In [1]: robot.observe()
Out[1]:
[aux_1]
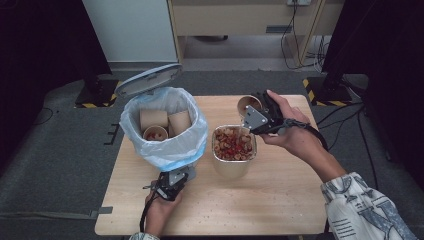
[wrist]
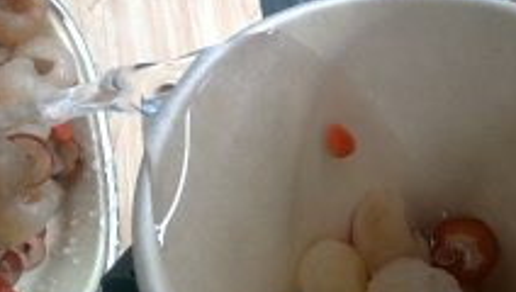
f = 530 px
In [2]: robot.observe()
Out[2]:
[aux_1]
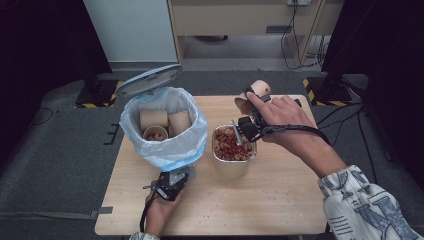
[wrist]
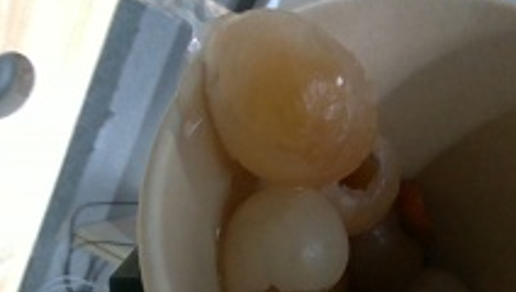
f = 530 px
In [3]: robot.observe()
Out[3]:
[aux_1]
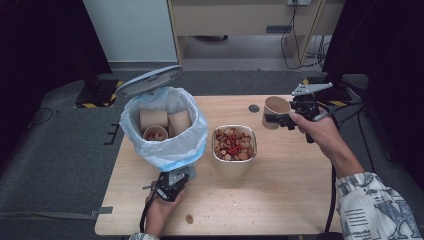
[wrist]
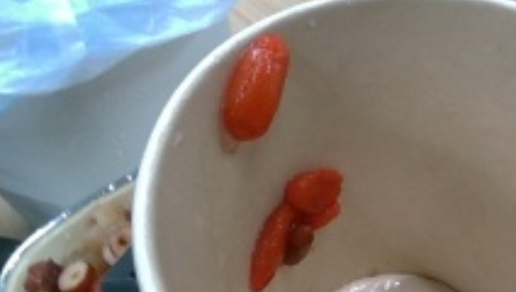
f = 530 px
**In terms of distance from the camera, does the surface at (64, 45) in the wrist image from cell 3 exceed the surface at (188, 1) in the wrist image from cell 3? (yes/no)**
No.

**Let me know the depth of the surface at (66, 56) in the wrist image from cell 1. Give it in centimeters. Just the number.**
21.5

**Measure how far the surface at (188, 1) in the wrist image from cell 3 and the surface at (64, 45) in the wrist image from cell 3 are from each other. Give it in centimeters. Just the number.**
7.2

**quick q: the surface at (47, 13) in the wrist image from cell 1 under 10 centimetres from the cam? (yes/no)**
No.

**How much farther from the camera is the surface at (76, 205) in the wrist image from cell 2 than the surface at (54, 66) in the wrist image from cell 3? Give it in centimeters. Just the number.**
141.4

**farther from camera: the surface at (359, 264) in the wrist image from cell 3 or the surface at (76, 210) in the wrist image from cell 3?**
surface at (76, 210) in the wrist image from cell 3

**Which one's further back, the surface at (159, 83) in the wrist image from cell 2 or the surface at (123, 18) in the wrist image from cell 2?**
surface at (159, 83) in the wrist image from cell 2

